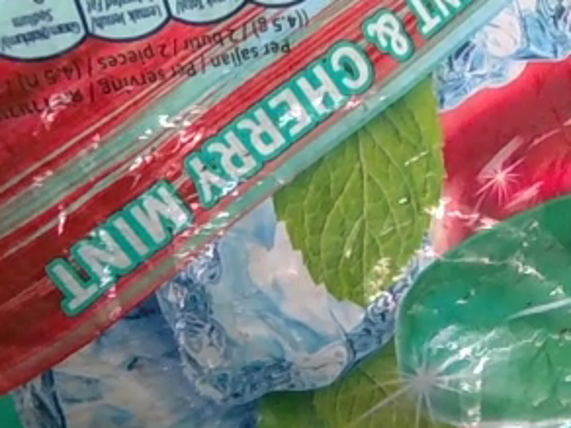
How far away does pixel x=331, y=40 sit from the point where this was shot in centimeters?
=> 8.6
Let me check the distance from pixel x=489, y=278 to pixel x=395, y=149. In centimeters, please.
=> 2.0
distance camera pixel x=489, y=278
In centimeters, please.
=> 9.1
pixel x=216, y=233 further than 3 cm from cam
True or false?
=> True.
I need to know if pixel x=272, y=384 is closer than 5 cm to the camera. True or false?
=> False.
